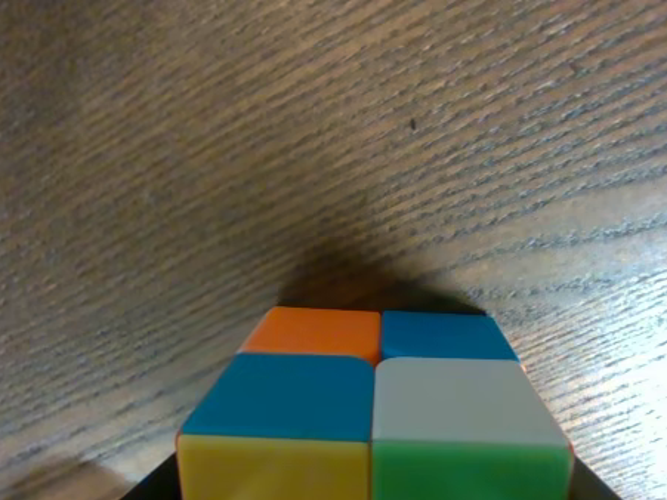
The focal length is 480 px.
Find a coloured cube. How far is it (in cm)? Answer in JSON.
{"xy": [309, 332], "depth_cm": 9.6}
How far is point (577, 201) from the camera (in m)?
0.100
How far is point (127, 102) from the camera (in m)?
0.104
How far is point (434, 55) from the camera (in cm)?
9.7
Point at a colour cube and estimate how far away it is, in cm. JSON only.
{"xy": [371, 426], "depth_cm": 6.5}
